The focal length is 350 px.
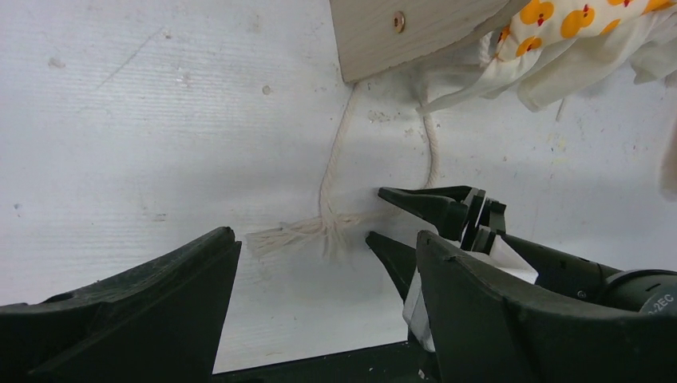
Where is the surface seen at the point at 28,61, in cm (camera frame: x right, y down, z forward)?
(-19.7, -8.6, 21.9)

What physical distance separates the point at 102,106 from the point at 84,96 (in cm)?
1.2

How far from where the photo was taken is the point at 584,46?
0.20 metres

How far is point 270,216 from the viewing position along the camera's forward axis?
0.29 metres

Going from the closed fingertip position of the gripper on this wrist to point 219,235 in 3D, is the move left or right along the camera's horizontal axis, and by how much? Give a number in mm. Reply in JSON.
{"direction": "left", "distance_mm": 39}

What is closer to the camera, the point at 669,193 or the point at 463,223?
the point at 463,223

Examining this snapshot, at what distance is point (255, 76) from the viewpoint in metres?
0.27

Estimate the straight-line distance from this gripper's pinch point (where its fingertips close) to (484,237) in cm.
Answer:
11.1

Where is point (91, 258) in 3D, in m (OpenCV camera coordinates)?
(-0.178, 0.046, 0.248)

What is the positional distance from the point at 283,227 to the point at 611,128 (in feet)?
1.39

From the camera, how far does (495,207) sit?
252 millimetres

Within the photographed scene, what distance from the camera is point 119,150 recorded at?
244 millimetres

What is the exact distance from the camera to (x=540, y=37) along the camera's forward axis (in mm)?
188

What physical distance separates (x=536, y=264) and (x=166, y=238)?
259 millimetres

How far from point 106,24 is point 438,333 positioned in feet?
0.90

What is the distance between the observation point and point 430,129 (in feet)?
1.09

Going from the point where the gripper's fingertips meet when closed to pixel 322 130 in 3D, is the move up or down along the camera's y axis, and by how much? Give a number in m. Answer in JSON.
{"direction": "up", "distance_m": 0.072}

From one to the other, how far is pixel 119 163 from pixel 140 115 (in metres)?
0.04

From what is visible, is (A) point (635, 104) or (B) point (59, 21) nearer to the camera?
(B) point (59, 21)

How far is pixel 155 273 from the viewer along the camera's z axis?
9.1 cm

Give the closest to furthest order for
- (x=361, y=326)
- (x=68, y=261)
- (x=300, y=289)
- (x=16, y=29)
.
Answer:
(x=16, y=29) → (x=68, y=261) → (x=300, y=289) → (x=361, y=326)

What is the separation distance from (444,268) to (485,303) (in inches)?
1.24

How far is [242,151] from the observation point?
0.27 meters

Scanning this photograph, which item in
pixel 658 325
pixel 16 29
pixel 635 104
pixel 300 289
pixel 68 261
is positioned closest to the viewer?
pixel 658 325

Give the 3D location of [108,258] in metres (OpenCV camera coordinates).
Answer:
(-0.168, 0.046, 0.252)

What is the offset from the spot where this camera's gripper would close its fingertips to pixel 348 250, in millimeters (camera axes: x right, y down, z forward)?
(16, 34, 171)
